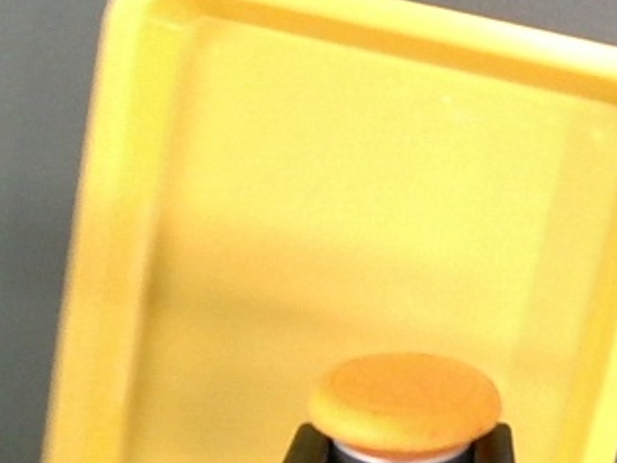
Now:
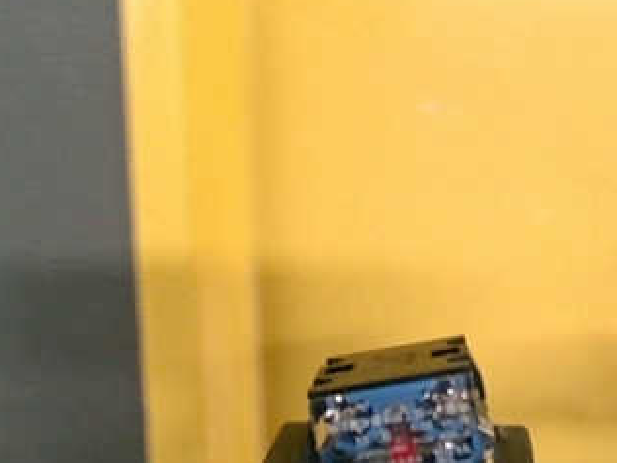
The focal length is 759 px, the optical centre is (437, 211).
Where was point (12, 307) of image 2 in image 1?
[1, 209]
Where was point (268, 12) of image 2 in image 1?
[194, 61]
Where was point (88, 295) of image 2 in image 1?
[50, 211]
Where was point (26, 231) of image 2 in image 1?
[19, 163]
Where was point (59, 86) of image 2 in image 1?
[58, 77]
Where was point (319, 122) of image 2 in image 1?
[213, 133]
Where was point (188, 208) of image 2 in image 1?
[118, 170]
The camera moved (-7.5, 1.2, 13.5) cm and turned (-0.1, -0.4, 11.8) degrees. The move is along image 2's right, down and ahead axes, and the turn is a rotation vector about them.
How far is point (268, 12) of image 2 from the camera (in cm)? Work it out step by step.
In image 1: (194, 61)
Lens distortion: small
Without the rotation = (194, 61) rotated by (0.1, 0.4, -11.8) degrees = (174, 112)
Parallax in y = 112 - 12 = 100 px
Pixels from centre = 112 - 211 = -99 px
Depth = (focal length · move down - pixels from centre · move ahead) / parallax = (759 · 1.2 - (-99) · 13.5) / 100 = (910.8 - (-1336.5)) / 100 = 2247.3 / 100 = 22.5 cm
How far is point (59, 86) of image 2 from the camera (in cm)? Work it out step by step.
In image 1: (58, 77)
Lens distortion: small
Without the rotation = (58, 77) rotated by (0.1, 0.4, -11.8) degrees = (45, 156)
Parallax in y = 156 - 86 = 70 px
Pixels from centre = 156 - 211 = -55 px
Depth = (focal length · move down - pixels from centre · move ahead) / parallax = (759 · 1.2 - (-55) · 13.5) / 70 = (910.8 - (-742.5)) / 70 = 1653.3 / 70 = 23.6 cm
